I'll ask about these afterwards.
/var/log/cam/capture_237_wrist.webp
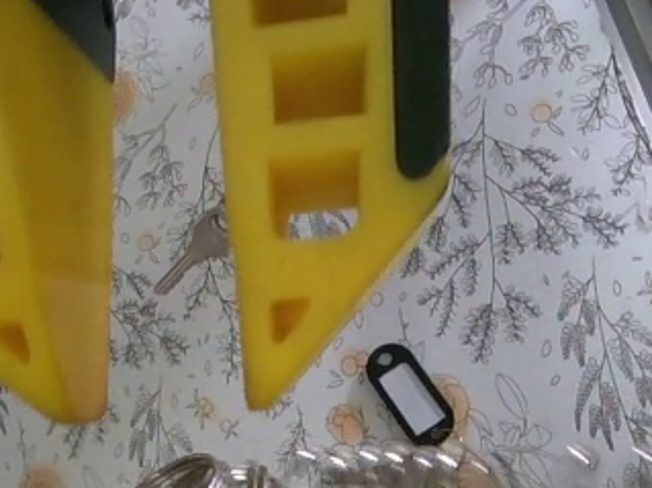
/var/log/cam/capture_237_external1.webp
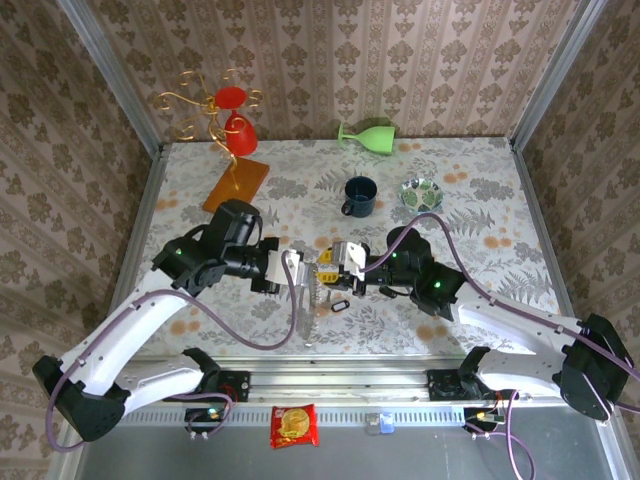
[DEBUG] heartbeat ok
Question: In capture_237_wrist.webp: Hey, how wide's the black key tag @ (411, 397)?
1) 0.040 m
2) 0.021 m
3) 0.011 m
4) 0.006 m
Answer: 2) 0.021 m

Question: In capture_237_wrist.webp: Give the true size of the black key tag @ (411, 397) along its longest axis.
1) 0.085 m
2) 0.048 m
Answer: 2) 0.048 m

